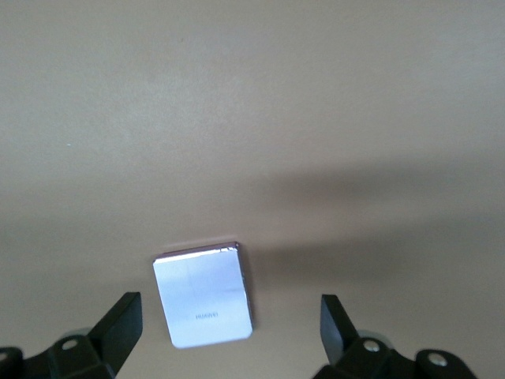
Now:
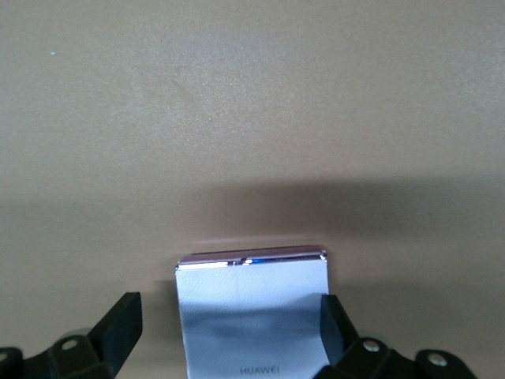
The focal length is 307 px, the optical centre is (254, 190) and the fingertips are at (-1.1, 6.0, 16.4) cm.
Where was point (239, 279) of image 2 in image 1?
[210, 266]
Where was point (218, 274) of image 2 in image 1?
[191, 263]
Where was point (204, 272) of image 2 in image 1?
[179, 262]
